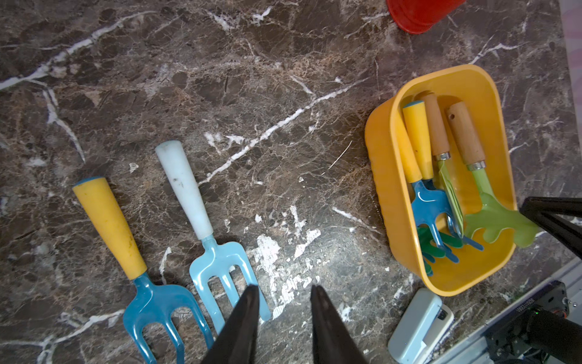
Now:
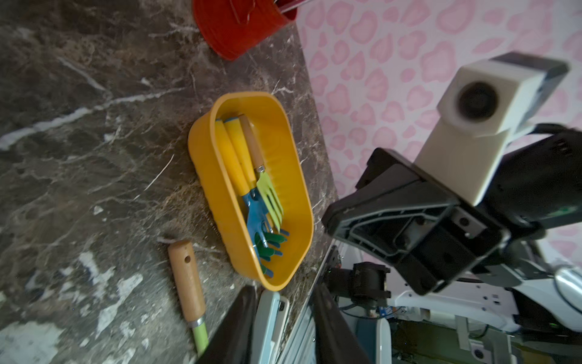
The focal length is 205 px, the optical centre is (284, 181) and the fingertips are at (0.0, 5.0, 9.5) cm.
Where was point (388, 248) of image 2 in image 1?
out of view
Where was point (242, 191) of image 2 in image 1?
[411, 178]
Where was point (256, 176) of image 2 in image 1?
[435, 165]
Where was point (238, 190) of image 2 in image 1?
[407, 177]
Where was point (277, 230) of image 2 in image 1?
[455, 232]
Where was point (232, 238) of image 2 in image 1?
[395, 223]
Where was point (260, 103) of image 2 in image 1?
[456, 78]
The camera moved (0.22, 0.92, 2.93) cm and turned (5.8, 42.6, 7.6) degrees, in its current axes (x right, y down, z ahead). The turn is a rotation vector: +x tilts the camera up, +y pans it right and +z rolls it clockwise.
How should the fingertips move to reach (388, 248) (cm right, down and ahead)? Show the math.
Same point in image 1: out of view, so can't triangulate
Estimated depth ≈ 15.3 cm
Right of the camera ≈ 7.8 cm
Down from the camera ≈ 4.7 cm
From the fingertips = (right, down, depth) - fingertips = (7.8, 4.7, 15.3) - (0.0, 5.0, 9.5) = (7.8, -0.3, 5.8) cm
Is that point where the fingertips would close? no
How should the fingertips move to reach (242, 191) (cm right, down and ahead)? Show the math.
Same point in image 1: (411, 178)
Lens distortion: small
With the camera's turn undone = (411, 178) rotated by (-5.8, -42.6, -7.6) degrees = (245, 194)
Disparity in x = 245 - 242 = 3 px, too small to triangulate
Estimated depth ≈ 28.8 cm
Right of the camera = (x - centre x) * depth / focal length = (242 - 284) * 28.8 / 205 = -5.9 cm
Down from the camera = (y - centre y) * depth / focal length = (191 - 181) * 28.8 / 205 = 1.4 cm
From the fingertips = (right, down, depth) - fingertips = (-5.9, 1.4, 28.8) - (0.0, 5.0, 9.5) = (-5.9, -3.6, 19.3) cm
Is that point where the fingertips would close? no
